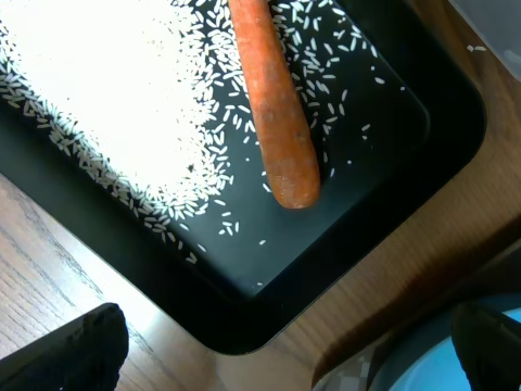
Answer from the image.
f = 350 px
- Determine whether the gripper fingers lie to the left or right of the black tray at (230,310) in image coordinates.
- Right.
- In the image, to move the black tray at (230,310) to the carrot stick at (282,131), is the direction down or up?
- Up.
